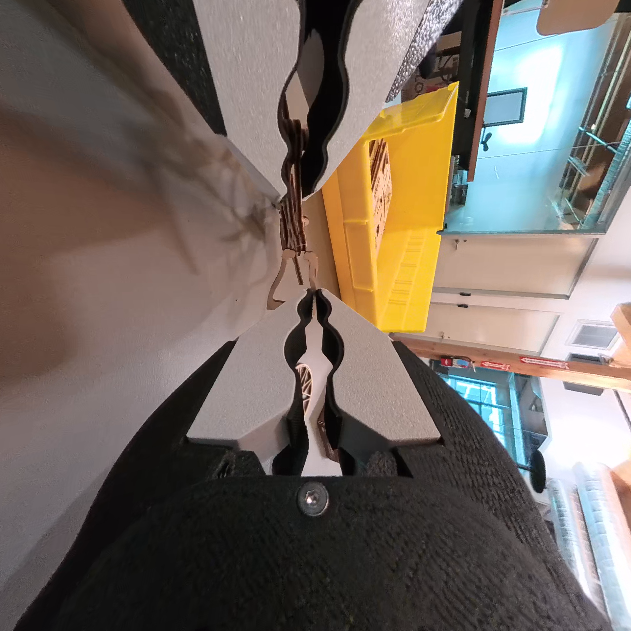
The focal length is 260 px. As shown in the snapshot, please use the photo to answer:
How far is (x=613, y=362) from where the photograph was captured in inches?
156.17

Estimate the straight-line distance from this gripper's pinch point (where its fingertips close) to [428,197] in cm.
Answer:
41.1

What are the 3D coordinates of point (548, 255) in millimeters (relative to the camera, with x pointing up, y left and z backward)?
(792, -3075, -3496)

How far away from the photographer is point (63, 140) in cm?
8.7

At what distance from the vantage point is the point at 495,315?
433.4 centimetres

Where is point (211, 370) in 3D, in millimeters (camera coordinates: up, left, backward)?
(-18, 33, -84)

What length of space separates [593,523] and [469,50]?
5182 millimetres

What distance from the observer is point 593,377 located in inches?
113.24

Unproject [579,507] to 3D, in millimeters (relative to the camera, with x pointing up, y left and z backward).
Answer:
(-2811, -3853, -3868)

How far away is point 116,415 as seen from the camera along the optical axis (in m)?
0.111

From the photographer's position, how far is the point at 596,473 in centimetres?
352.7

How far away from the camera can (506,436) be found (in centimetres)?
474.9

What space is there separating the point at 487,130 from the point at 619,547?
16.123 feet

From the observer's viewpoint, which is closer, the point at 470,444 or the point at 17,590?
the point at 470,444

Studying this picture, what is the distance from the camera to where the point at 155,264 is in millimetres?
119

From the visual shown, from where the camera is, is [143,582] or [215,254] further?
[215,254]

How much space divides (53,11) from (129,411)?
140 millimetres

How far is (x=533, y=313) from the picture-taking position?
13.294 ft

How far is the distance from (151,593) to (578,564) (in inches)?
228.13

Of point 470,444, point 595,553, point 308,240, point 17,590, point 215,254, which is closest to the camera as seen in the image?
point 470,444

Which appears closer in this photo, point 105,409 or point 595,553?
point 105,409

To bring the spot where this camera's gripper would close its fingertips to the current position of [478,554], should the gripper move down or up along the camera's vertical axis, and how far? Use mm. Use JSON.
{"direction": "down", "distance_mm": 53}

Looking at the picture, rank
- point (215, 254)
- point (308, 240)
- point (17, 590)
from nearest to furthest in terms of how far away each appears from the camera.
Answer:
1. point (17, 590)
2. point (215, 254)
3. point (308, 240)

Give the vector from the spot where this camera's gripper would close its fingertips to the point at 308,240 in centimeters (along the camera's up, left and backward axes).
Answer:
(5.6, 0.6, -9.0)

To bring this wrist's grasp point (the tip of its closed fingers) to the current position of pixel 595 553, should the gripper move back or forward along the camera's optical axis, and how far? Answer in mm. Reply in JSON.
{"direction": "forward", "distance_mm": 3038}

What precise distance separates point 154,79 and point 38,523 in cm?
17.3

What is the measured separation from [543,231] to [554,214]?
20.1 centimetres
